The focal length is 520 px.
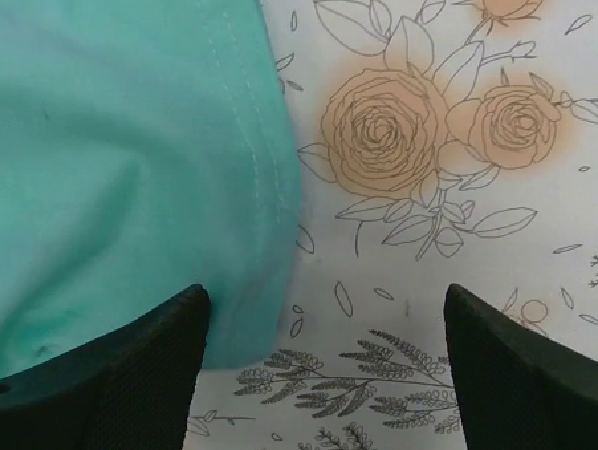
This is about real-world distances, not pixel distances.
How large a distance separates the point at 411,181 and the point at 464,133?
0.073 feet

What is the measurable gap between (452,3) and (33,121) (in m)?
0.132

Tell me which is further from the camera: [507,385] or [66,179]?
[66,179]

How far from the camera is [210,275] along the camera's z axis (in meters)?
0.169

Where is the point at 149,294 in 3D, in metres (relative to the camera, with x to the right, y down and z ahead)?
(-0.048, 0.022, 0.171)

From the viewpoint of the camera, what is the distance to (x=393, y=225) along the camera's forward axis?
169 mm

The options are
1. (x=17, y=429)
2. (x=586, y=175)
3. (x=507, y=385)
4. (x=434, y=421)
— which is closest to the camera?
(x=17, y=429)

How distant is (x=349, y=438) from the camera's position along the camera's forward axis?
18.5 cm

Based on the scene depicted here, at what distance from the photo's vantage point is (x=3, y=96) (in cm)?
16.0

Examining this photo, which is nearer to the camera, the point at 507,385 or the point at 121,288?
the point at 507,385

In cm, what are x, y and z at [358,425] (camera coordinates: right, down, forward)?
(2.1, 7.1, 18.3)

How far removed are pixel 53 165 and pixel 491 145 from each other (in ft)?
0.447

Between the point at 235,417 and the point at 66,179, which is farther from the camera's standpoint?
the point at 235,417

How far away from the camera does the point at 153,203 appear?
0.541ft

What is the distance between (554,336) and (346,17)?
12.4 cm

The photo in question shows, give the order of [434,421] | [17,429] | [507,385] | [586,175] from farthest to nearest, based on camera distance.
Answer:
[434,421] → [586,175] → [507,385] → [17,429]

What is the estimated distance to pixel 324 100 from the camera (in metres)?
0.165

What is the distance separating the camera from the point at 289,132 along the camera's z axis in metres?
0.167

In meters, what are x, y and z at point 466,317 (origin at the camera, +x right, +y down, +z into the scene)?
(0.041, 0.023, 0.125)

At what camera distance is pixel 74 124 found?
160 mm

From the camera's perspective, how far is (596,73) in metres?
0.153

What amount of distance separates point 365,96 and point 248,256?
0.205 ft

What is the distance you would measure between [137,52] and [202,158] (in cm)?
3.8
